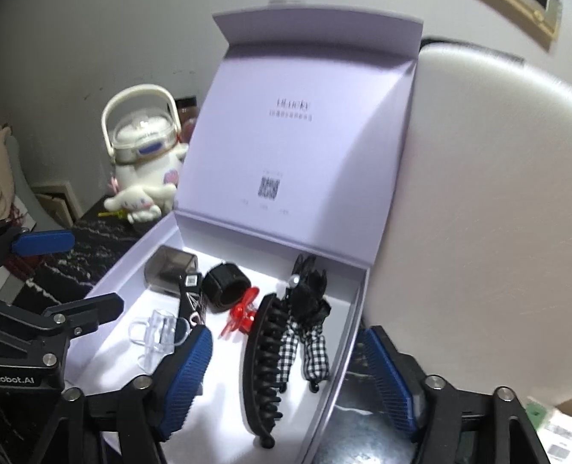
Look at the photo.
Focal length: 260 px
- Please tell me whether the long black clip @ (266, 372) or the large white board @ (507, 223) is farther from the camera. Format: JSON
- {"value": "long black clip"}
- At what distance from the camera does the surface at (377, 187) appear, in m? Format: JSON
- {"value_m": 0.220}
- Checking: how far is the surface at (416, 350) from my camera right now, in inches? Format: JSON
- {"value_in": 7.0}
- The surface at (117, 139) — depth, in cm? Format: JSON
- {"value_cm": 24.7}
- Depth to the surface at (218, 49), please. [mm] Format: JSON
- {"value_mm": 393}
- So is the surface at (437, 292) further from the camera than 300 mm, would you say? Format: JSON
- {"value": false}
